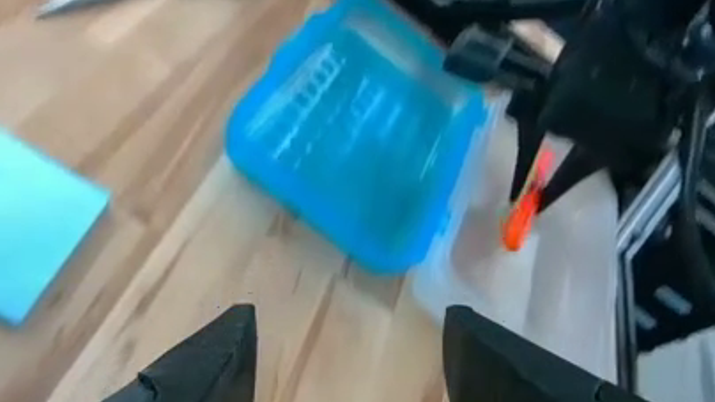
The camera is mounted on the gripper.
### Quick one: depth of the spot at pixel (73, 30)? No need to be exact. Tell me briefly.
The range from the camera to the spot at pixel (73, 30) is 32 cm.

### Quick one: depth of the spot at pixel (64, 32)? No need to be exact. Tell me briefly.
The range from the camera to the spot at pixel (64, 32) is 32 cm.

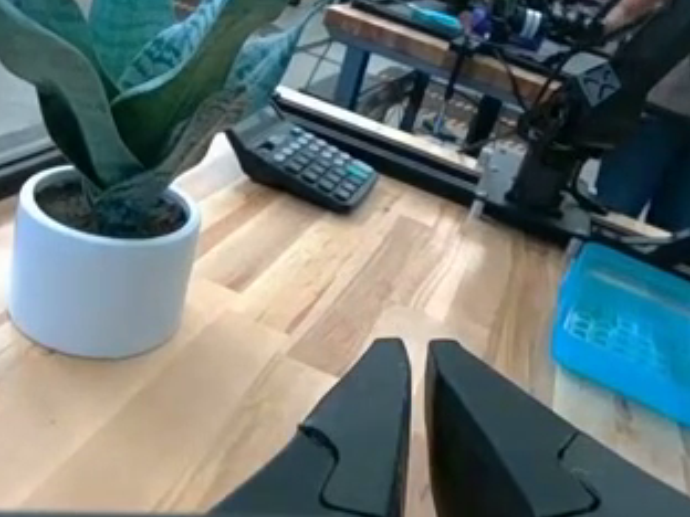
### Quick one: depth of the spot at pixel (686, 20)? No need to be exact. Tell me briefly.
The range from the camera to the spot at pixel (686, 20) is 60 cm.

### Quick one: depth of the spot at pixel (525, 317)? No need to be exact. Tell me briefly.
The range from the camera to the spot at pixel (525, 317) is 59 cm.

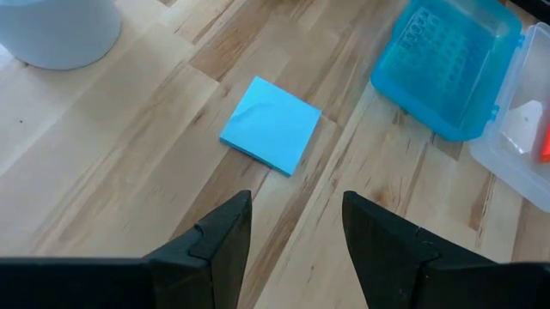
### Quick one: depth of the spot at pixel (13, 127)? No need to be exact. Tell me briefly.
The range from the camera to the spot at pixel (13, 127) is 23 cm.

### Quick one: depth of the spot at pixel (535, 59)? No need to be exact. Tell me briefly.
The range from the camera to the spot at pixel (535, 59) is 38 cm.

